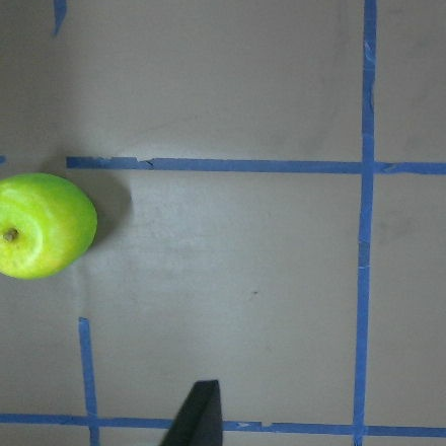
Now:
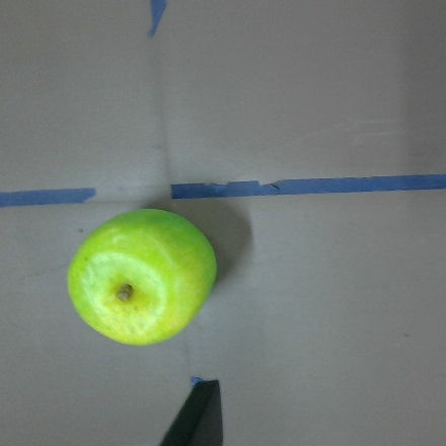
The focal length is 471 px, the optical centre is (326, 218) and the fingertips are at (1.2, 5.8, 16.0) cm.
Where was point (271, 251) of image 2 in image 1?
[146, 216]
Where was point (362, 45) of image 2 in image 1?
[221, 52]
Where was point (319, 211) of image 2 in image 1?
[185, 185]
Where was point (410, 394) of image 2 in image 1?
[259, 343]
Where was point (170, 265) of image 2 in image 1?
[46, 214]
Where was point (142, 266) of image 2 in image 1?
[23, 213]
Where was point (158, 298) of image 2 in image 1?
[35, 240]
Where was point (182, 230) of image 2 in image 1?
[61, 189]
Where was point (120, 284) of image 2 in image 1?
[7, 227]
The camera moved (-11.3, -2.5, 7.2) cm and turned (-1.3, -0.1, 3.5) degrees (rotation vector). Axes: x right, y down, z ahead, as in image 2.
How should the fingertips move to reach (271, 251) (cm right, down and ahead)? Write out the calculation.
Same point in image 1: (146, 216)
Lens distortion: small
Corrected for the turn = (146, 216) rotated by (1.3, 0.1, -3.5) degrees = (147, 216)
Parallax in x = 147 − 271 = -124 px
Pixels from centre = 147 − 326 = -179 px
Depth = (focal length × move right − pixels from centre × move ahead) / parallax = (471 × (-11.3) − (-179) × 7.2) / (-124) = (-5322.3 − (-1288.8)) / (-124) = -4033.5 / (-124) = 32.5 cm
Right of the camera = (x − centre x) × depth / focal length = (271 − 326) × 32.5 / 471 = -3.8 cm
Down from the camera = (y − centre y) × depth / focal length = (251 − 218) × 32.5 / 471 = 2.3 cm
From the fingertips = (right, down, depth) − fingertips = (-3.8, 2.3, 32.5) − (1.2, 5.8, 16.0) = (-5.0, -3.5, 16.5) cm
Between the fingers? no
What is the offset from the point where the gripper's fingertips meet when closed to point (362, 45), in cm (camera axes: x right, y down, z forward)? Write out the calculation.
Same point in image 1: (221, 52)
Lens distortion: small
Corrected for the turn = (221, 52) rotated by (1.3, 0.1, -3.5) degrees = (211, 47)
Parallax in x = 211 − 362 = -151 px
Pixels from centre = 211 − 326 = -115 px
Depth = (focal length × move right − pixels from centre × move ahead) / parallax = (471 × (-11.3) − (-115) × 7.2) / (-151) = (-5322.3 − (-828)) / (-151) = -4494.3 / (-151) = 29.8 cm
Right of the camera = (x − centre x) × depth / focal length = (362 − 326) × 29.8 / 471 = 2.3 cm
Down from the camera = (y − centre y) × depth / focal length = (45 − 218) × 29.8 / 471 = -10.9 cm
From the fingertips = (right, down, depth) − fingertips = (2.3, -10.9, 29.8) − (1.2, 5.8, 16.0) = (1.1, -16.7, 13.8) cm
Between the fingers? no
